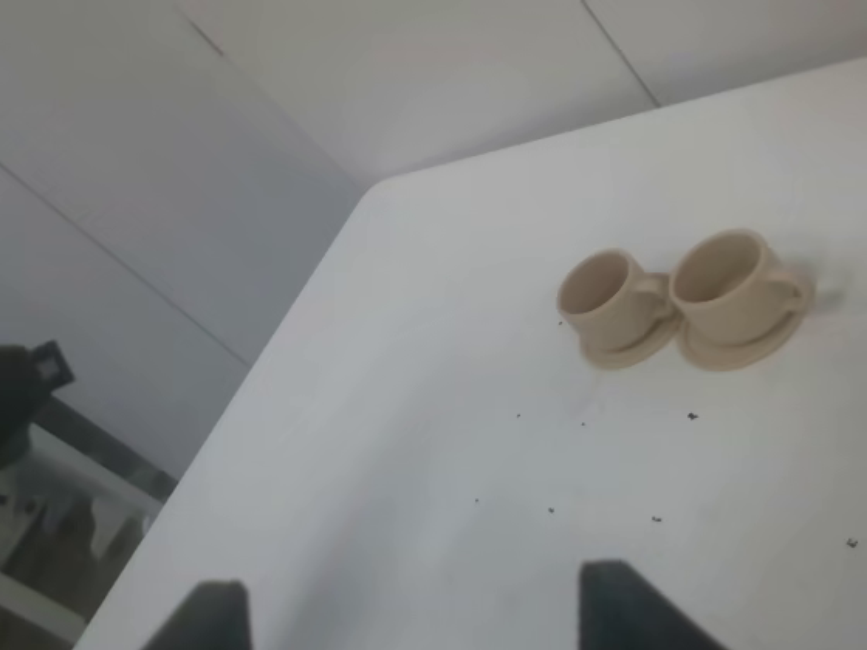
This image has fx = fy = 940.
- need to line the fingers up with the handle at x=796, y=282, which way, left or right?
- right
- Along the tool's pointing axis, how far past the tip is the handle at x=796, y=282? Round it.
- 0.37 meters
